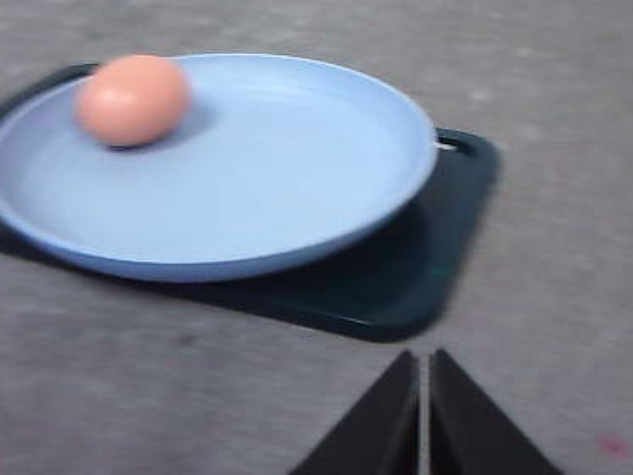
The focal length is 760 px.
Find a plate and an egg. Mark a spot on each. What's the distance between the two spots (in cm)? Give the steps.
Plate: at (292, 155), depth ≈ 39.2 cm
Egg: at (131, 101), depth ≈ 36.9 cm
Gap in the image plane ≈ 7.8 cm
Depth gap = 39.2 - 36.9 = 2.3 cm
Straight-line distance = √(gap in the image plane² + depth gap²) = √(7.8² + 2.3²) = 8.1 cm
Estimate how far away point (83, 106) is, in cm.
36.8
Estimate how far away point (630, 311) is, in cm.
32.2
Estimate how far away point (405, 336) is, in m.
0.300
